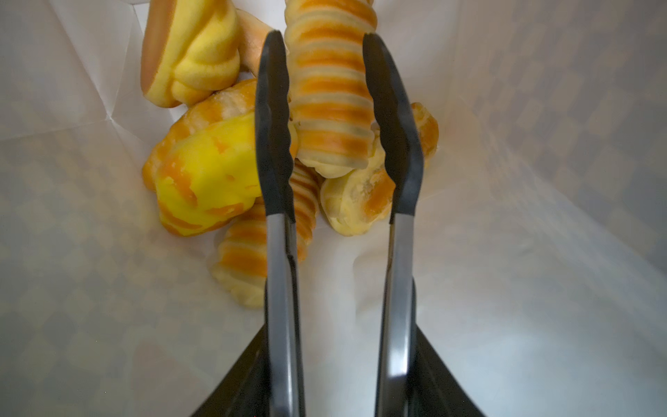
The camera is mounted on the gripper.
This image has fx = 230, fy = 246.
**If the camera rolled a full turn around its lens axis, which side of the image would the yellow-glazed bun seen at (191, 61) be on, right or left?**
left

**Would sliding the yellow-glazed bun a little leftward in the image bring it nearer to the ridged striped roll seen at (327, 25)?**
no

